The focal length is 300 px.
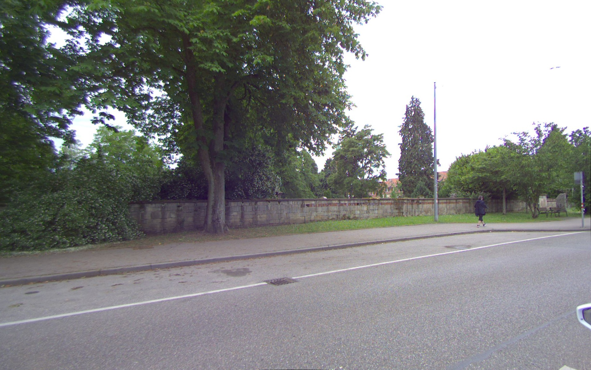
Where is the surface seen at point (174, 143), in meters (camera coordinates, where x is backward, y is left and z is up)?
(-16.48, 6.74, 2.27)

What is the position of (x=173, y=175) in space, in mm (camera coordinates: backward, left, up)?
(-15457, 6349, 549)

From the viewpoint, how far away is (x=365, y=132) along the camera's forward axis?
186ft

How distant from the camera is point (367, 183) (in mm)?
55376

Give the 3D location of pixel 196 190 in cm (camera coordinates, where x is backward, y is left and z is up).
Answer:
(-1458, 486, -17)

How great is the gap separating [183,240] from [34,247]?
400 centimetres

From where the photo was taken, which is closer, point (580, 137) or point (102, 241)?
point (102, 241)

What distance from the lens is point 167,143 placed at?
16.6 m

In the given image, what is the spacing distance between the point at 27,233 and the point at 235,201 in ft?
25.1

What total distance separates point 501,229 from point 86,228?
56.7 ft

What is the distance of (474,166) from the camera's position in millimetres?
25394

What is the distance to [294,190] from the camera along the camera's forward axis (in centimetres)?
4300

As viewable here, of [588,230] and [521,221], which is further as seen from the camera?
[521,221]

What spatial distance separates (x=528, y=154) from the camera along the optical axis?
21.3m

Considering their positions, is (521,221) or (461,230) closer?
(461,230)

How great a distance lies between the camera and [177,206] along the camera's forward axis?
13.4 meters

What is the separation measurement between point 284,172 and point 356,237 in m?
28.9

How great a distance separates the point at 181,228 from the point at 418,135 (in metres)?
54.6

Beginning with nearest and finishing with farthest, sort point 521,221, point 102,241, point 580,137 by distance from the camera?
point 102,241, point 521,221, point 580,137

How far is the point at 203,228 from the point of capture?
484 inches

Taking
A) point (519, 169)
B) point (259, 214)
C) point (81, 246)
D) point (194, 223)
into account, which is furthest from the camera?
point (519, 169)

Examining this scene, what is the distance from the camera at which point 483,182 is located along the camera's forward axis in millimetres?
26590

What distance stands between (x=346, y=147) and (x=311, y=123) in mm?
40608
